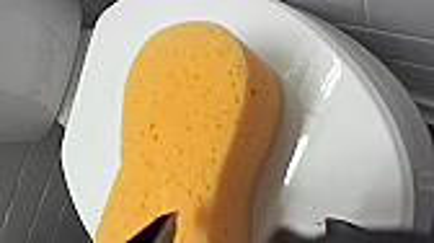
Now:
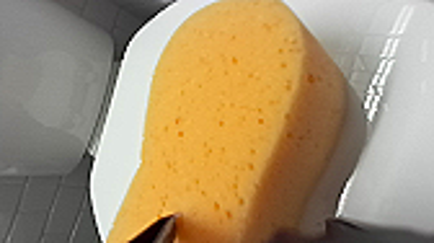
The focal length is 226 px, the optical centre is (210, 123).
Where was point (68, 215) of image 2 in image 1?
[38, 177]
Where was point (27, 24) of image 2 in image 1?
out of view
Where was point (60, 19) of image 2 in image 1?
out of view
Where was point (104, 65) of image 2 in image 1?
[73, 33]
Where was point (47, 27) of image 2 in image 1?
out of view
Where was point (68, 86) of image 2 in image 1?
[33, 54]
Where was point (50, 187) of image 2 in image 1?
[17, 150]
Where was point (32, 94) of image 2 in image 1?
out of view
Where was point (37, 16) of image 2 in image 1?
out of view
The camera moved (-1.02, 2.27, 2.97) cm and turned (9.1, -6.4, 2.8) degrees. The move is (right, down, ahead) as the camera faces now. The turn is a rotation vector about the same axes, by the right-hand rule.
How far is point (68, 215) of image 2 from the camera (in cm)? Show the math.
Match in image 1: (38, 177)
Lens distortion: small
Without the rotation = (38, 177) rotated by (-9.1, 6.4, -2.8) degrees = (71, 219)
Parallax in y = 219 − 215 = 4 px, too small to triangulate
Depth ≈ 68.8 cm
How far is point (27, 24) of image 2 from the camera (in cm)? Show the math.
Match in image 1: out of view, so can't triangulate
Depth ≈ 32.6 cm
